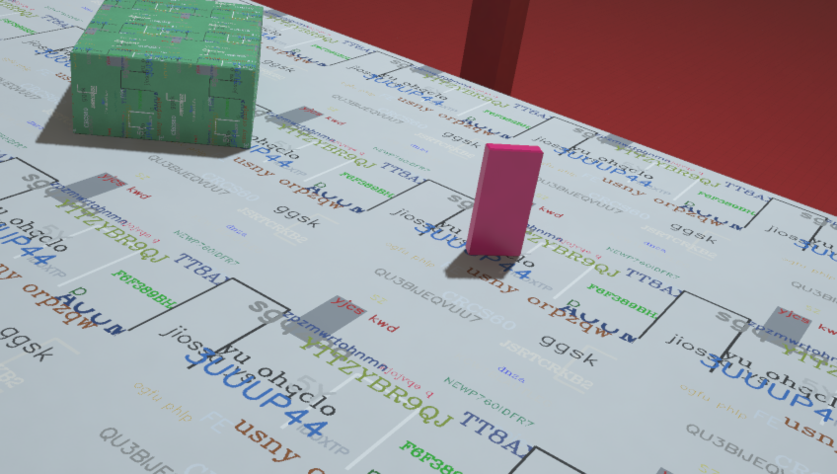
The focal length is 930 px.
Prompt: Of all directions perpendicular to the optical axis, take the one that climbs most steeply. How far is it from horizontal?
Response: 61°

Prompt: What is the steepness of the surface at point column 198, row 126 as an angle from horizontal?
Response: 90°

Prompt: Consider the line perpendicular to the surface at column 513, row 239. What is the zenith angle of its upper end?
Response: 90°

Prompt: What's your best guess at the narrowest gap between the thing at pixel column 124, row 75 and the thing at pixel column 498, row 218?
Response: 160 mm

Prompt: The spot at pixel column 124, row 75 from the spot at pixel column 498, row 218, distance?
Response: 237 mm

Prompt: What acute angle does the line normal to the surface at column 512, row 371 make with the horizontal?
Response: 90°

